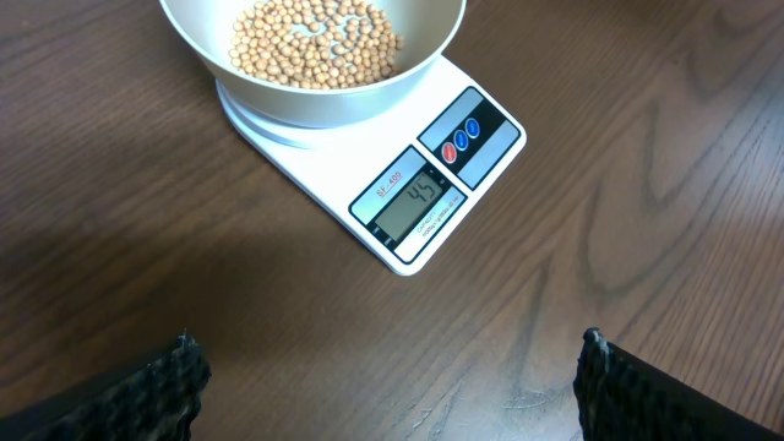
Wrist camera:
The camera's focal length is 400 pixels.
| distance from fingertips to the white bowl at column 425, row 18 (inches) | 9 |
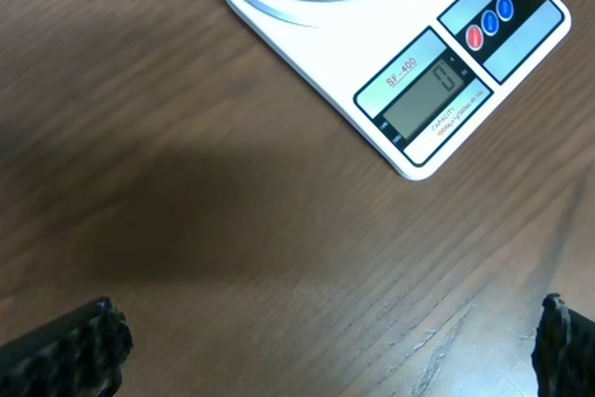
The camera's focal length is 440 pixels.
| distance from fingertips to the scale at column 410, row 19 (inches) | 8 |
